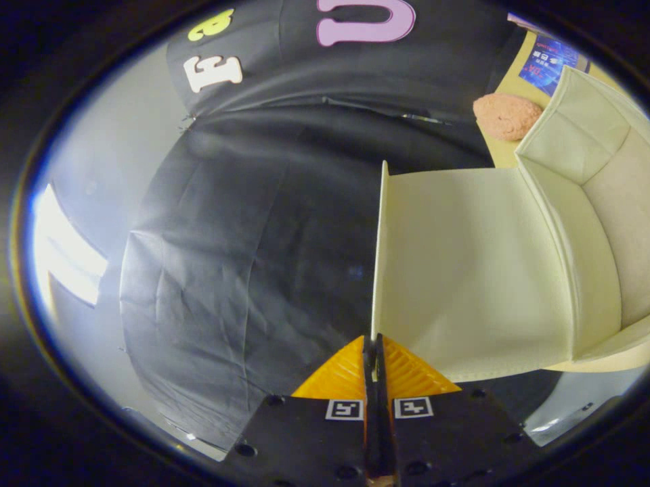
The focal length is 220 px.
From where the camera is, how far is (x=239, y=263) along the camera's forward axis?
58.7cm

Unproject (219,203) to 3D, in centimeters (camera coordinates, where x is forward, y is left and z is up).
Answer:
(65.1, 34.4, 14.7)

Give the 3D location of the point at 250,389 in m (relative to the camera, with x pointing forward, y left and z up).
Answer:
(0.493, 0.254, -0.482)

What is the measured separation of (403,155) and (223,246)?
2.014 feet

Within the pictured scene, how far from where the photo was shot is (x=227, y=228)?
62.2 cm

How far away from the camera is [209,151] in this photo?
28.77 inches

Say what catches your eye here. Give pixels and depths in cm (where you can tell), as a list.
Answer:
- blue printed card (547,65)
- yellow table (508,152): 37.1 cm
- bright light strip (64,250)

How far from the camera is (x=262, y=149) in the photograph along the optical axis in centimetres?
67.3

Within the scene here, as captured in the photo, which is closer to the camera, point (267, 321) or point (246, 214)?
point (267, 321)

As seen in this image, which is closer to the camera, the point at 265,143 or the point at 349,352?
the point at 349,352

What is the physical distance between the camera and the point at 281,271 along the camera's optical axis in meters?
0.558

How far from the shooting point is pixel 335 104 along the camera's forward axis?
2.221 ft

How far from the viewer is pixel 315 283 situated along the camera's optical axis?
0.533m

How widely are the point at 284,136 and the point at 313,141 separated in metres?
0.114

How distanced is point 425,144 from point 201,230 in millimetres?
772

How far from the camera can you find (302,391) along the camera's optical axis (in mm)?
81

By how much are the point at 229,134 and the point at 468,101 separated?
89.3 cm

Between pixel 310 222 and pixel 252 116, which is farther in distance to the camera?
pixel 252 116
